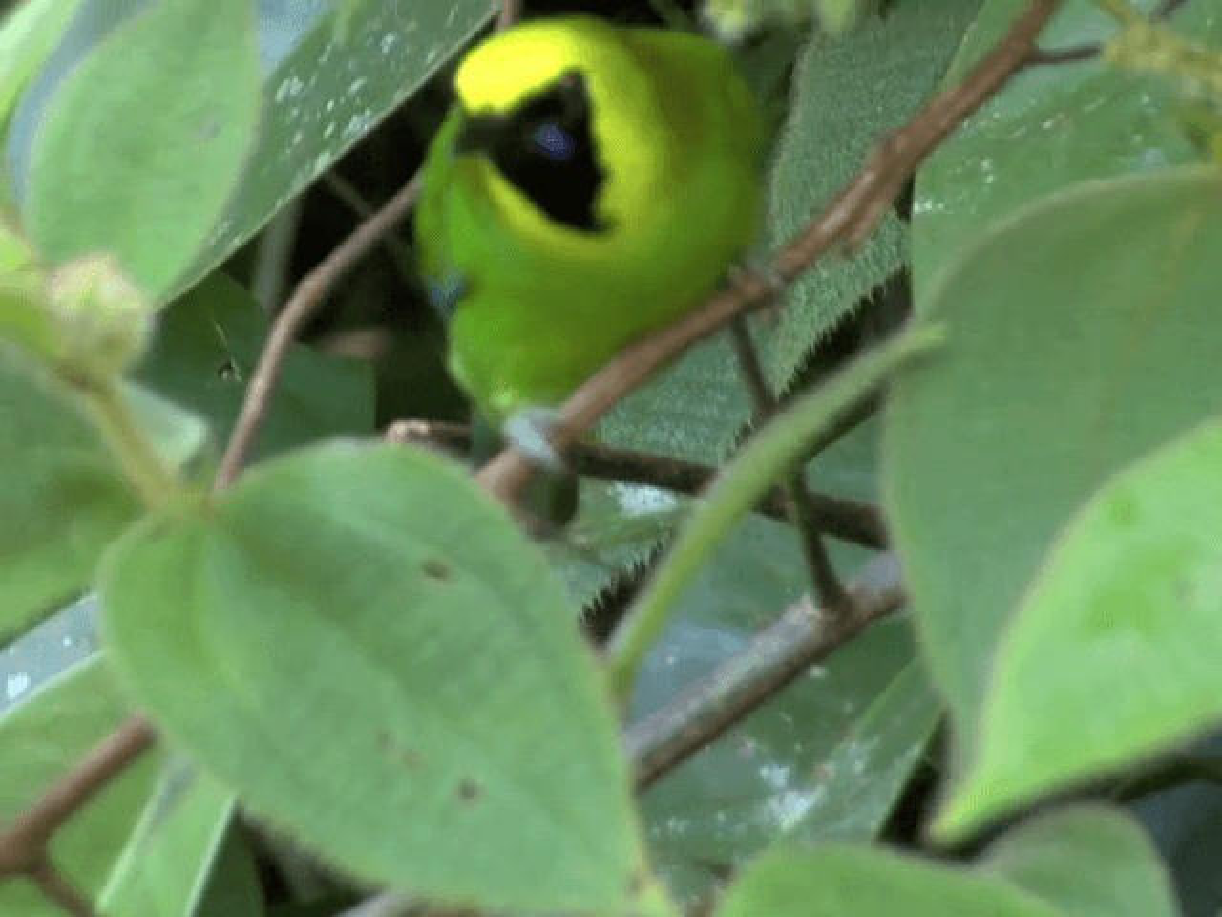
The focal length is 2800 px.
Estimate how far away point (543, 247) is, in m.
0.60
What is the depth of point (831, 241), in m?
0.40
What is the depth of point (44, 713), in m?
0.42
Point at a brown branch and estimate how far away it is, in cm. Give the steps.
Location: (669, 478)
Edge pixels: (390, 425), (883, 524)
Size in the image = √((883 - 390)² + (524 - 425)²) = 503 px
Physical size ≈ 8.8 cm
Distance from the camera = focal length · physical size / size in the image = 2800 · 8.8 / 503 = 49.0 cm
